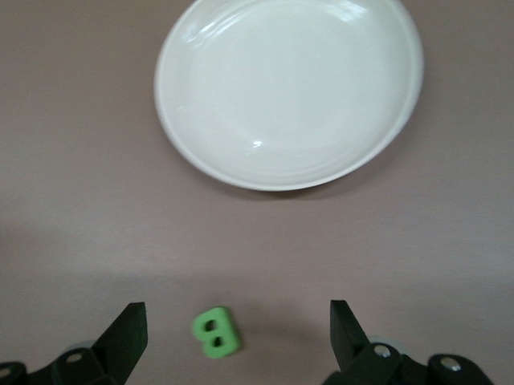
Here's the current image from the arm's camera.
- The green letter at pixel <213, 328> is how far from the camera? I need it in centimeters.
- 22 cm
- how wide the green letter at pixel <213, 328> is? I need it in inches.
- 1 in
